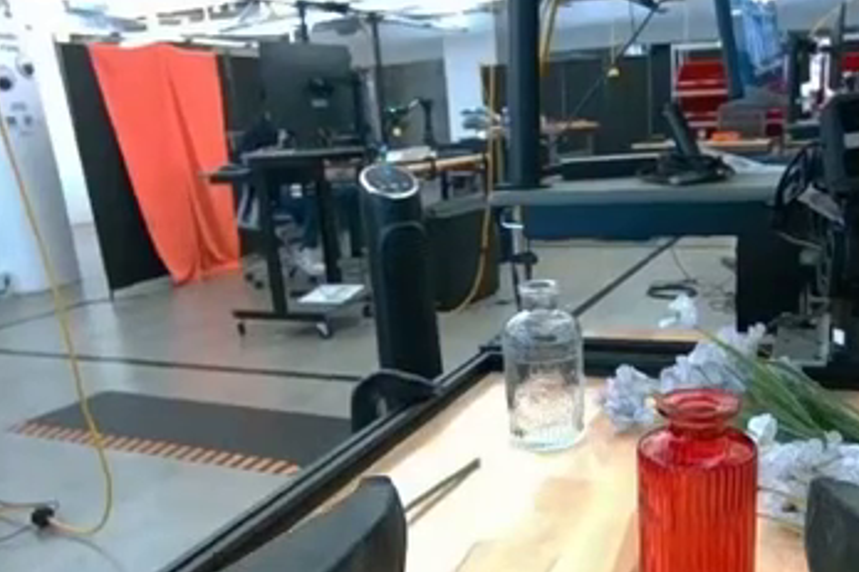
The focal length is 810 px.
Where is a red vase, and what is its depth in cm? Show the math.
Pixel: (696, 451)
Edges: (642, 544), (753, 544)
Span in pixels = 753 - 642 = 111 px
Actual span ≈ 4.6 cm
Depth = focal length × actual span / span in pixels = 810 × 4.6 / 111 = 33.6 cm
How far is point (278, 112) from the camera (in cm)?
400.8
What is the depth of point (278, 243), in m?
4.382
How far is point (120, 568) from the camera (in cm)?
213.6
